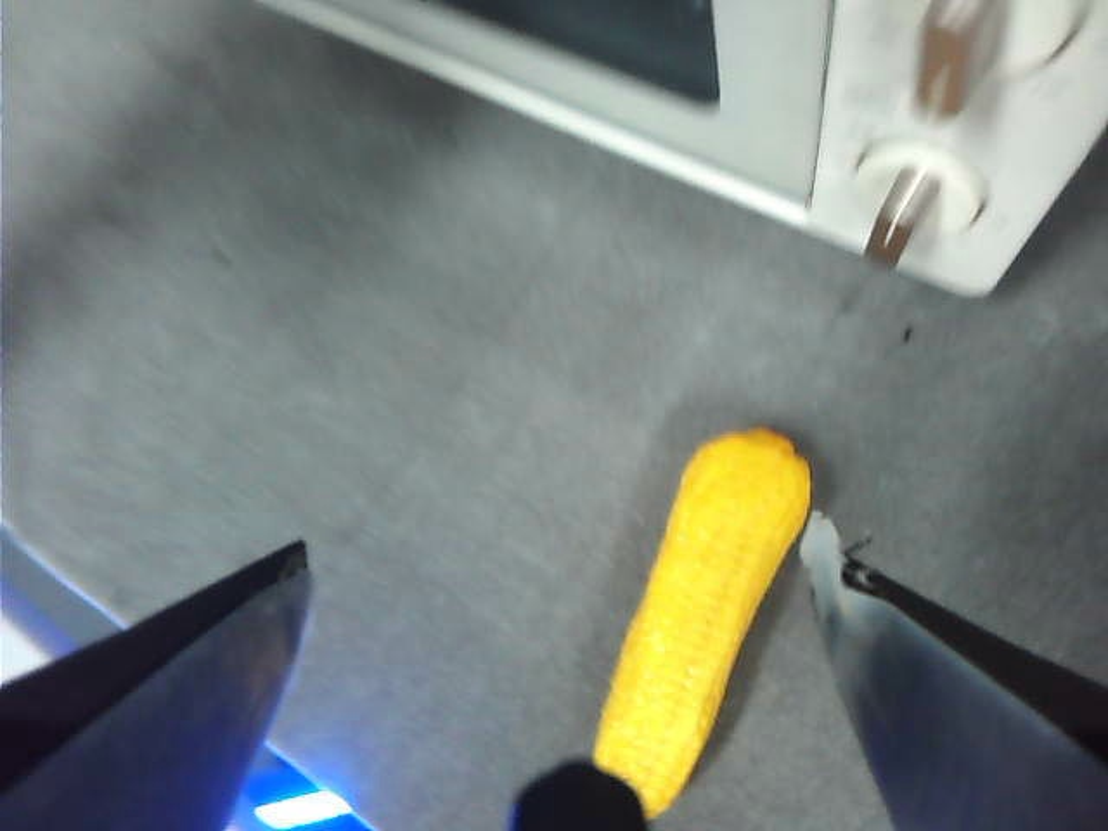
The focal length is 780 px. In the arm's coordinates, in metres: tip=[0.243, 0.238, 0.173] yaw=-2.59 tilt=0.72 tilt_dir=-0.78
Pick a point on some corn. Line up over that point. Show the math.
Corn: at (710, 606)
Where the gripper would land: (647, 619)
Gap right in the picture ≈ 0.021 m
Gap up in the picture ≈ 0.004 m
Picture right, in the arm's axes = (cos(yaw), sin(yaw)) = (cos(-2.59), sin(-2.59)) = (-0.852, -0.524)
Picture up, in the arm's axes = (-sin(yaw), cos(yaw)) = (0.524, -0.852)
Move = gap right × picture right + gap up × picture up = 0.021 × (-0.852, -0.524) + 0.004 × (0.524, -0.852) = (-0.016, -0.014) m
Goal = tip + move = (0.243, 0.238) + (-0.016, -0.014) = (0.227, 0.224) m
Distance to move = √((-0.016)² + (-0.014)²) = 0.021 m
Already lined up (within 0.02 m)? 0.021 ≥ 0.02, so no
